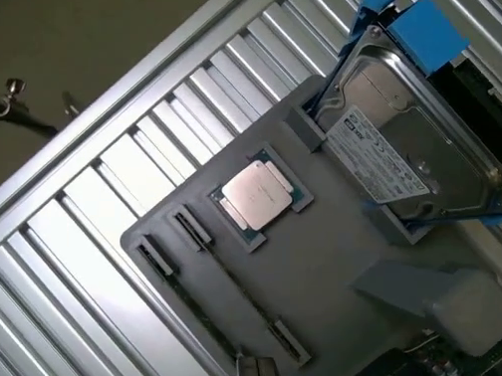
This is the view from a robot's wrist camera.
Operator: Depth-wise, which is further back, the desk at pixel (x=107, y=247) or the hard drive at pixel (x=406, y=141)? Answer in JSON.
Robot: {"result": "desk"}
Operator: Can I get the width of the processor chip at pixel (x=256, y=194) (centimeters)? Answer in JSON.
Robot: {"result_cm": 4.4}
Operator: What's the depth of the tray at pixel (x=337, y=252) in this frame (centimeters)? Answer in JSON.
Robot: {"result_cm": 30.0}
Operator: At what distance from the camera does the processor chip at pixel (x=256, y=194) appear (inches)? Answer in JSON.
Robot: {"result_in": 11.5}
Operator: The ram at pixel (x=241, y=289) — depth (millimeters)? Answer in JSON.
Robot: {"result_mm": 297}
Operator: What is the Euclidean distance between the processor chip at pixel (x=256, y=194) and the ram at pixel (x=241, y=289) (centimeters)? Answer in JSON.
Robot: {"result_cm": 7.3}
